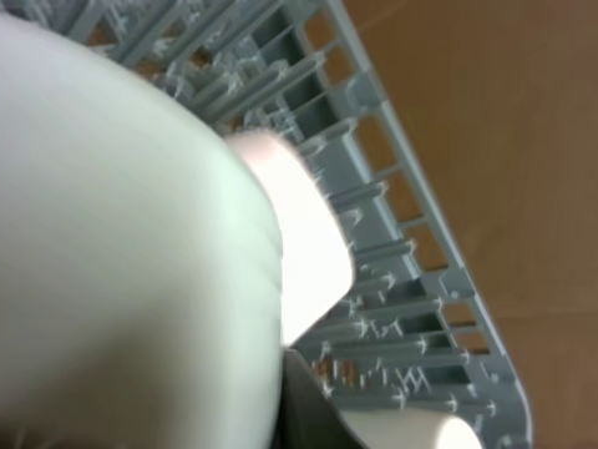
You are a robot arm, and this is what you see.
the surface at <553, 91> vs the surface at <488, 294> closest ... the surface at <553, 91>
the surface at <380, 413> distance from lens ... 0.258 m
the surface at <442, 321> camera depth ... 0.396 m
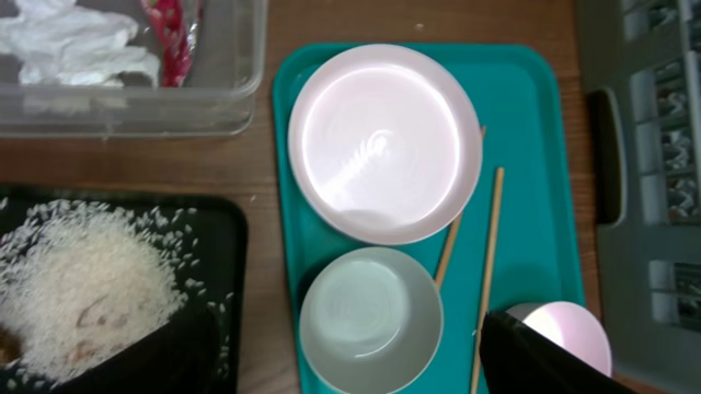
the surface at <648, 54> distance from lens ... 0.353 m
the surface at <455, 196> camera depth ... 0.351 m
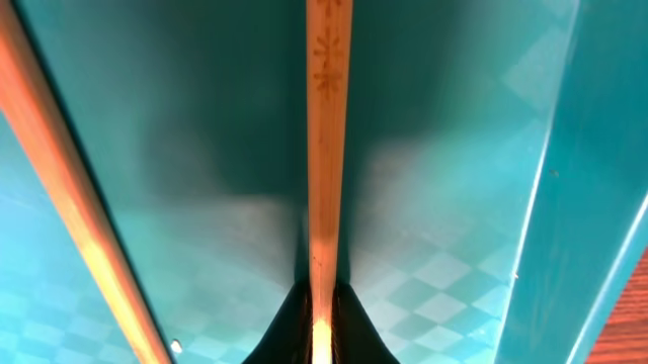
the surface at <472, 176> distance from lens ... 0.076 m
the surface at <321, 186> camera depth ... 0.075 m
